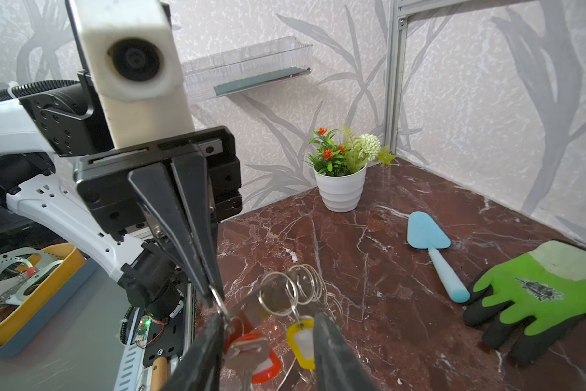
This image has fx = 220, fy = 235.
How far ahead along the tool axis is the red-tagged key near 258,352 from the TCP?

approx. 5 millimeters

With depth held fixed, what translation aligns the gripper with the red-tagged key near 258,352?

2 millimeters to the left, then 29 millimeters down

